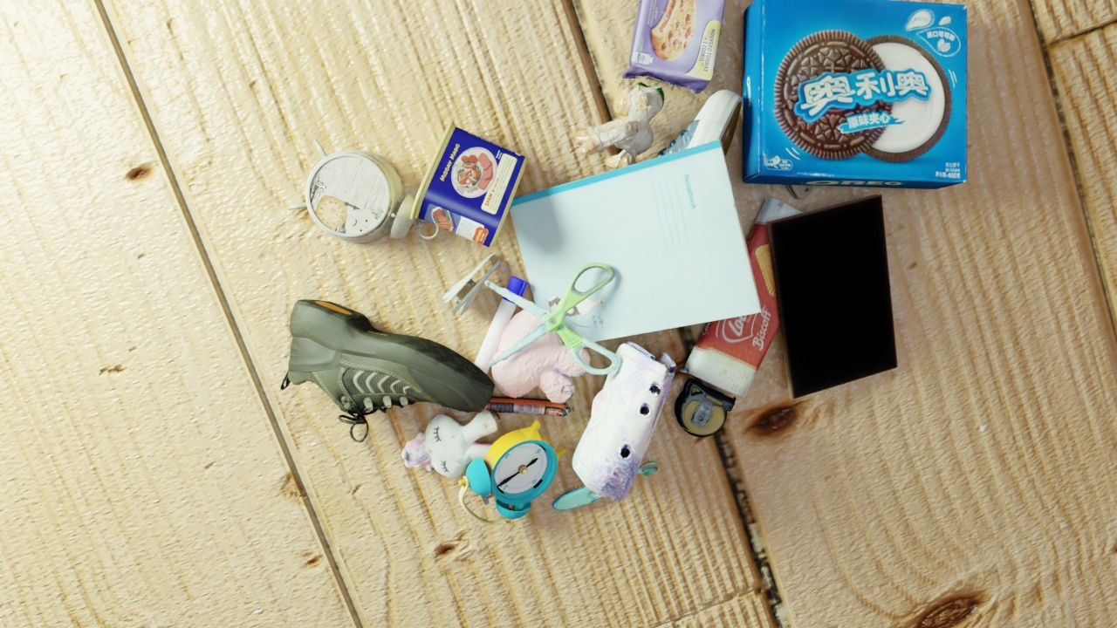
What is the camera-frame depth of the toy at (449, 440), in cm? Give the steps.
Edges: (405, 465), (496, 416)
Real size across the line of sight ≈ 12.0 cm
Size in pixels = sqrt((496 - 405)^2 + (465 - 416)^2) = 103 px
Focal length ≈ 800 px
Distance from the camera = focal length * real size / size in pixels = 800 * 12.0 / 103 = 93.2 cm
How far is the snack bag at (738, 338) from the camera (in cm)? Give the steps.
Edges: (798, 209), (711, 386)
Real size across the line of sight ≈ 22.7 cm
Size in pixels = sqrt((798 - 711)^2 + (386 - 209)^2) = 197 px
Distance from the camera = focal length * real size / size in pixels = 800 * 22.7 / 197 = 92.2 cm
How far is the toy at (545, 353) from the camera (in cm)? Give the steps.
Edges: (491, 371), (584, 371)
Real size across the line of sight ≈ 10.6 cm
Size in pixels = 584 - 491 = 93 px
Distance from the camera = focal length * real size / size in pixels = 800 * 10.6 / 93 = 91.2 cm
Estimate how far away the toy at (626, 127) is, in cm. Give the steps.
Edges: (580, 155), (661, 87)
Real size across the line of sight ≈ 11.3 cm
Size in pixels = sqrt((661 - 580)^2 + (155 - 87)^2) = 106 px
Distance from the camera = focal length * real size / size in pixels = 800 * 11.3 / 106 = 85.3 cm
